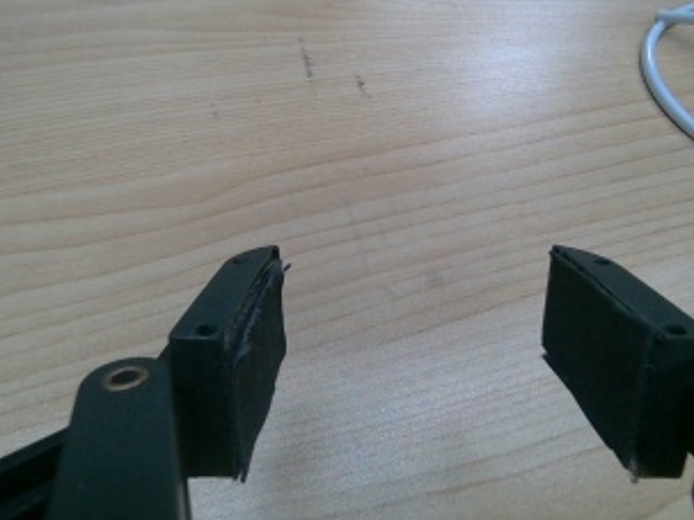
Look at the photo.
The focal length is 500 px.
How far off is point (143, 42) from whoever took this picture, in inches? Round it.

9 in

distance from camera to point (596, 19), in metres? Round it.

0.25 m

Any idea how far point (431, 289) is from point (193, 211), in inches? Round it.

3 in

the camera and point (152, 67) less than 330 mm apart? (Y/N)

Y

